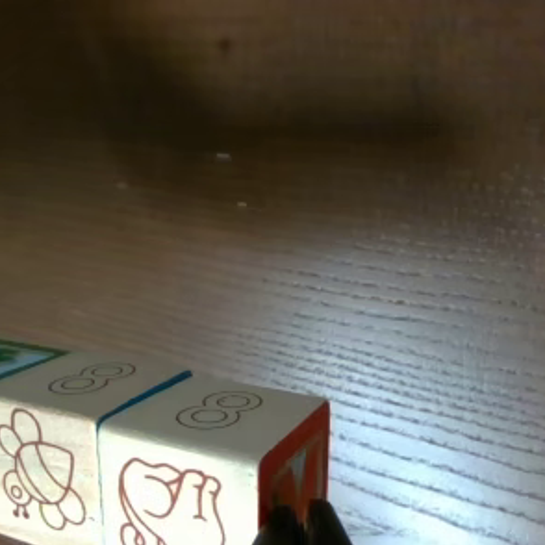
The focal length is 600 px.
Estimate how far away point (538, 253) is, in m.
0.17
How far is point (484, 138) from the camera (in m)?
0.17
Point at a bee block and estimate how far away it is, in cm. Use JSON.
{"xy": [41, 410], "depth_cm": 11.0}
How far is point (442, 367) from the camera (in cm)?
19.3
